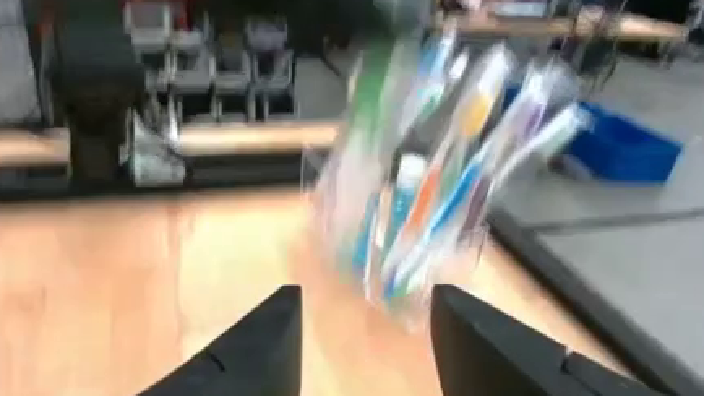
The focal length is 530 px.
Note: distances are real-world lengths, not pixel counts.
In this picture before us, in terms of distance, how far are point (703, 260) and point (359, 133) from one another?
232.3cm

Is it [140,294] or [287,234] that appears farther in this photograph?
[287,234]

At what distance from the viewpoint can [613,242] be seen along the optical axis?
2285 millimetres

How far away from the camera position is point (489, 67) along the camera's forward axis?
0.392 meters

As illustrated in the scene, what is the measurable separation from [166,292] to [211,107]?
1.853 metres

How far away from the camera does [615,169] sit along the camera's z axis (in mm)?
2822

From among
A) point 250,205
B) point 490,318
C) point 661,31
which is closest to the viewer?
point 490,318

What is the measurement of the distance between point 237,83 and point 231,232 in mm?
1769

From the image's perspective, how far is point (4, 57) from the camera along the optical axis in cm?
227.4

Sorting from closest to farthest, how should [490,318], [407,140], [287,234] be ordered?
1. [490,318]
2. [407,140]
3. [287,234]

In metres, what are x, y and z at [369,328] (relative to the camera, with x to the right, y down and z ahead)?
(0.012, 0.098, 0.391)

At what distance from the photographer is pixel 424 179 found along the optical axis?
403 millimetres

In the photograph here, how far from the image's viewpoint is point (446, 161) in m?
0.394

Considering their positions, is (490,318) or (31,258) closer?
(490,318)

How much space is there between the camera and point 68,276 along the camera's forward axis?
40.3 cm

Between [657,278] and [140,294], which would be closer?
[140,294]

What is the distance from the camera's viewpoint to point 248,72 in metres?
2.148

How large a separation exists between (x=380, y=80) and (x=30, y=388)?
0.322 metres

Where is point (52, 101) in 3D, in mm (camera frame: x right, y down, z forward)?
(-268, -86, 454)

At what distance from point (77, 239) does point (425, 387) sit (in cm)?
32.2

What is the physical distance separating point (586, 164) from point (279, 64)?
1.776 metres

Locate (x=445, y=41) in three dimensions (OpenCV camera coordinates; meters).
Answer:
(0.067, -0.114, 0.392)

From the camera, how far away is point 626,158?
280.2cm
